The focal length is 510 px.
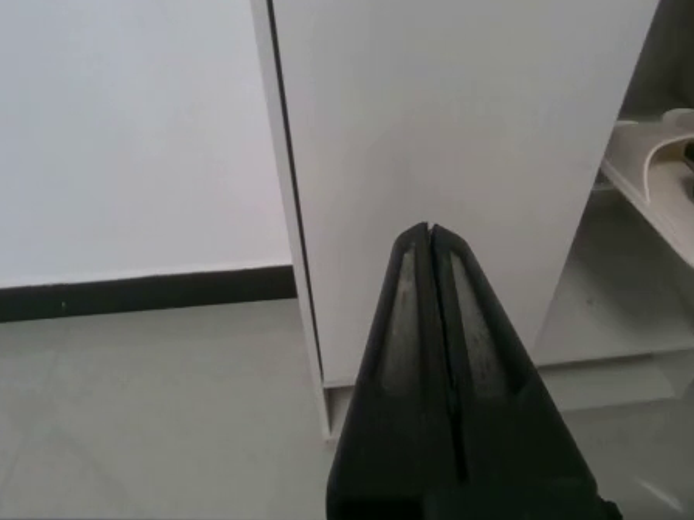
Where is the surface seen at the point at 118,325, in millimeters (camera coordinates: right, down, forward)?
(-268, 77, 618)

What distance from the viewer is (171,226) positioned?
0.561 meters

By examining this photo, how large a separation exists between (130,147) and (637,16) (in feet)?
1.441

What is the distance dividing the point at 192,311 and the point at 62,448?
0.618ft

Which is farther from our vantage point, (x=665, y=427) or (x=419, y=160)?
(x=665, y=427)

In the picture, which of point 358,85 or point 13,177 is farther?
point 13,177

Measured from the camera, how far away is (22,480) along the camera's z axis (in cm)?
51.0

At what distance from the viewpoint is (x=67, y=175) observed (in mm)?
517

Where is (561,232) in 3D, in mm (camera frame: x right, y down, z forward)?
(148, -19, 336)

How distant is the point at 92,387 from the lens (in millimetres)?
570

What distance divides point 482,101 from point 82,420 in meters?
0.513

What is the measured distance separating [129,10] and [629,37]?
1.246ft

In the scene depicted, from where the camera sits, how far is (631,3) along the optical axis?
234 mm

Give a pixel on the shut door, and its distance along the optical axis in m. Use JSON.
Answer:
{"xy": [454, 118], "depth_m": 0.269}

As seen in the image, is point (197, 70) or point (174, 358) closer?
point (197, 70)

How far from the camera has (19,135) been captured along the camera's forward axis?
0.489m

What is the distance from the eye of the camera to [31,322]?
24.73 inches

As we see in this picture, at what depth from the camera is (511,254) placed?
1.135 ft
